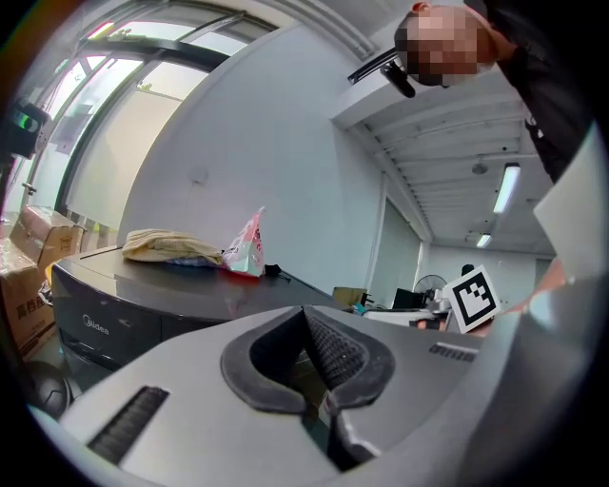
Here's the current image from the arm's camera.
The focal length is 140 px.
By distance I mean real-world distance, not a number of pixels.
Please compute the straight-line distance between the spot at pixel (220, 300) and the spot at pixel (385, 230). Roughly is fine. 2.6 m.
Please compute the straight-line distance between the spot at pixel (270, 176) and the spot at pixel (271, 273). Roughly is fine. 0.7 m.
Please compute the straight-line distance between the spot at pixel (355, 169) and the spot at pixel (336, 296). Roughly is fine. 1.4 m.
Which sits in front relative to the camera, the spot at pixel (431, 232) or the spot at pixel (355, 169)? The spot at pixel (355, 169).
camera to the spot at pixel (336, 296) distance pls
Roughly is fine. 1.4 m.
